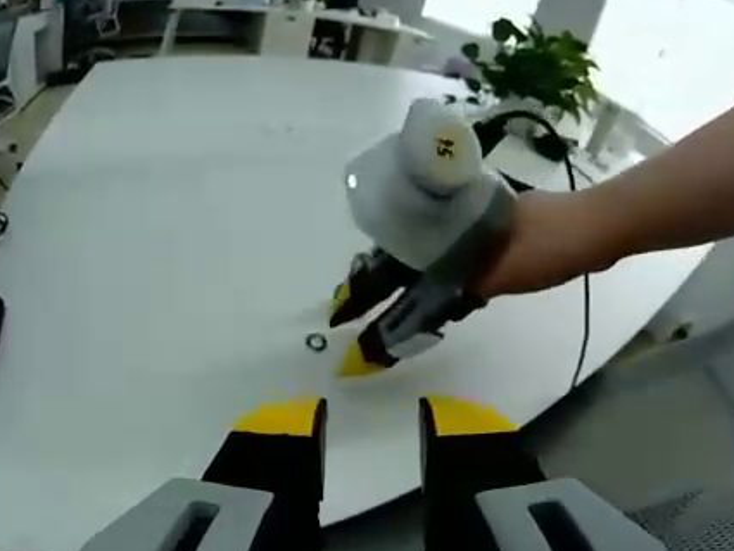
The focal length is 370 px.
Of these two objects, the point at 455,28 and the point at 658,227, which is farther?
the point at 455,28

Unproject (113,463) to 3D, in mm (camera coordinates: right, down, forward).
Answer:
(-185, 145, 196)

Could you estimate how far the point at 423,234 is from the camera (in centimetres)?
17.3

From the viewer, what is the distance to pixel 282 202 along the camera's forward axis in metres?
0.459

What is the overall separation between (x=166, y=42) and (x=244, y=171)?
3.235 meters

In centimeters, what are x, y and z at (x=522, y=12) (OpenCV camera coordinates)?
(164.7, -269.2, 284.6)

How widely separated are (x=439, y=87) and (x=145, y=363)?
1.254 m

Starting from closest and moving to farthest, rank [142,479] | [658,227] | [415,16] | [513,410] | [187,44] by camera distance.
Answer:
[658,227]
[142,479]
[513,410]
[187,44]
[415,16]

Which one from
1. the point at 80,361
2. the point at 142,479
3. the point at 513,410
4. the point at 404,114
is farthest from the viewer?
the point at 404,114

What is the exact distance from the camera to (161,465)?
0.211 metres

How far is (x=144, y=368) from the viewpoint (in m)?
0.259

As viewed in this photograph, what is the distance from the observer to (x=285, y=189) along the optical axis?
1.582 ft

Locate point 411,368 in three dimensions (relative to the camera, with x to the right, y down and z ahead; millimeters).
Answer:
(41, 86, 328)

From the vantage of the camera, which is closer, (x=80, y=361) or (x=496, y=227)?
(x=496, y=227)

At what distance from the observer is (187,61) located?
0.848 m

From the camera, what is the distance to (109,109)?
551 mm

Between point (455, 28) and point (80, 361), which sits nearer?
point (80, 361)

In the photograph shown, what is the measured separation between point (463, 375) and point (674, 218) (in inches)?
9.23

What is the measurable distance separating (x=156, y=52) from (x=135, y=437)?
15.603 ft

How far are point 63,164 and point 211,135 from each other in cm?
26.5

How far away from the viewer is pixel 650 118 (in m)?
2.068

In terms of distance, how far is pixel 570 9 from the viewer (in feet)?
7.664

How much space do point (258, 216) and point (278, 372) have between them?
21.1cm
